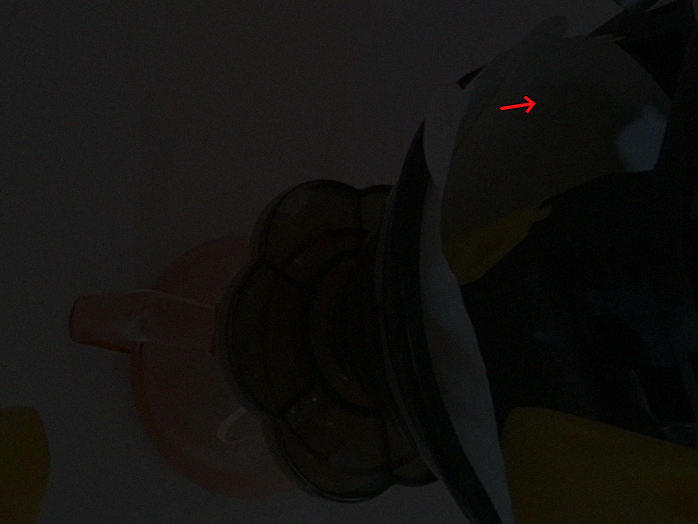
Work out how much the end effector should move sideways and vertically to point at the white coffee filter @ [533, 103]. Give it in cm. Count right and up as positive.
(5.2, 4.3)
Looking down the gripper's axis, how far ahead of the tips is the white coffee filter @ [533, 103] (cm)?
4.6
